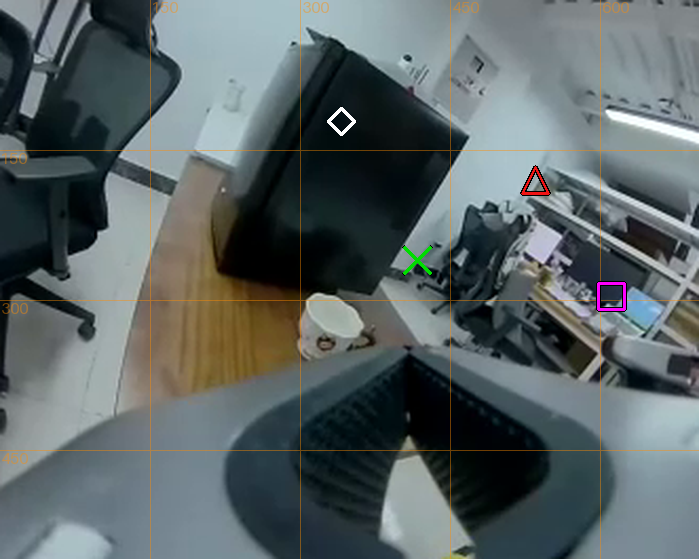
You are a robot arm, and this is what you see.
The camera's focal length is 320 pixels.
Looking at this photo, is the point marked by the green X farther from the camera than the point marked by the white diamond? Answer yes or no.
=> Yes.
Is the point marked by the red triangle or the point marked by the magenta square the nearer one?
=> point marked by the magenta square
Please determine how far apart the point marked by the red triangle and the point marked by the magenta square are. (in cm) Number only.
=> 161.6
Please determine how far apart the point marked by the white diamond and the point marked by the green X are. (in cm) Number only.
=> 255.6
